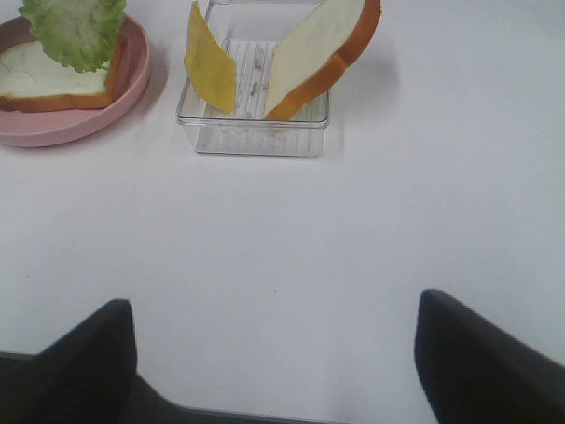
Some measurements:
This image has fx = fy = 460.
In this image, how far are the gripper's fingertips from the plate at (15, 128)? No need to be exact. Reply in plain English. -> The gap is 17 inches.
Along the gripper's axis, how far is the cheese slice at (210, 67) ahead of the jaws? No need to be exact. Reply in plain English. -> It's 15 inches.
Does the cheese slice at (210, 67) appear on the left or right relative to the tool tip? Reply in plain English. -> I'd say left.
